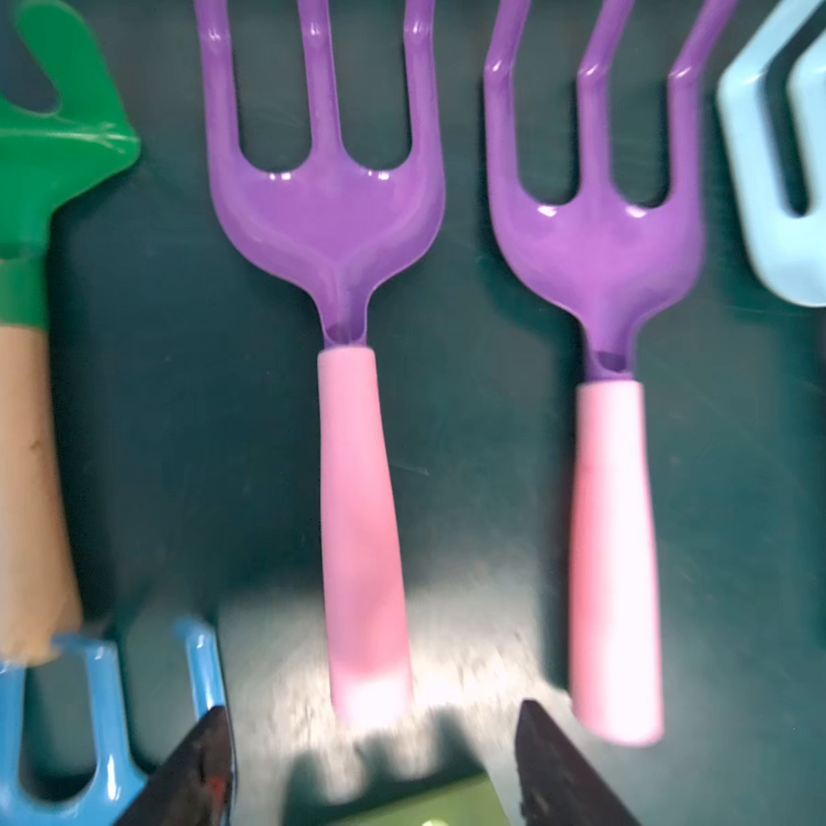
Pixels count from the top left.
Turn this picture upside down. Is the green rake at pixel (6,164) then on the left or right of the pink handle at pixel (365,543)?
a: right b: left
a
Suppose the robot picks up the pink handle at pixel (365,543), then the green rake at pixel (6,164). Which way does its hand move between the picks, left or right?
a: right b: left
b
